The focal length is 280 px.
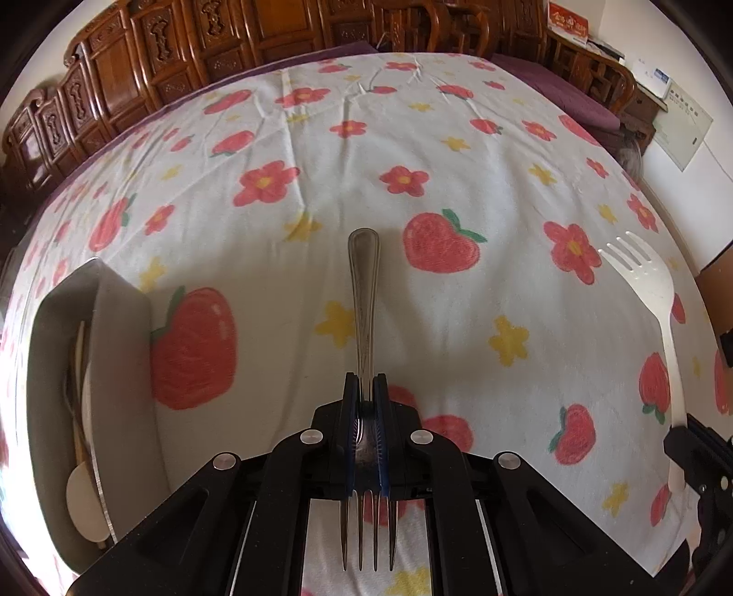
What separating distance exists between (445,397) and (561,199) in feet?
0.64

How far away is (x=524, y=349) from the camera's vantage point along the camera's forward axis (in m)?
0.14

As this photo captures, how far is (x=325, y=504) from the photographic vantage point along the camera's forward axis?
0.11 meters

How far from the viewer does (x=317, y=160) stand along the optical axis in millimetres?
205

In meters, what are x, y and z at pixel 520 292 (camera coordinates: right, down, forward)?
(0.092, -0.011, 0.150)

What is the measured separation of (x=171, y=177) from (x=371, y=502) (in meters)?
0.33

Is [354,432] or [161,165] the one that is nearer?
[354,432]

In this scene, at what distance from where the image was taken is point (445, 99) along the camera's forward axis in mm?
252

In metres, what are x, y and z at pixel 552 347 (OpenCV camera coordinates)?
(0.107, 0.021, 0.135)

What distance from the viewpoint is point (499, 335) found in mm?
140

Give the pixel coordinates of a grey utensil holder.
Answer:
(119,321)

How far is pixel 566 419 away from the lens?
0.389 ft

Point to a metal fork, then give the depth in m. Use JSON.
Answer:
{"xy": [363, 294], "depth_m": 0.151}

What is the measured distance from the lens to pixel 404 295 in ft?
0.50

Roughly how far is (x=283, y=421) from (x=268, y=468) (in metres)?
0.07

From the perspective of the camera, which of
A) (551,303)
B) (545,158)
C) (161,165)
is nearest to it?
(551,303)

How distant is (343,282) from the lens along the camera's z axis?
6.19 inches

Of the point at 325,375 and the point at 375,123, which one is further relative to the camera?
the point at 375,123

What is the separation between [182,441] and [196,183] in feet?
0.72
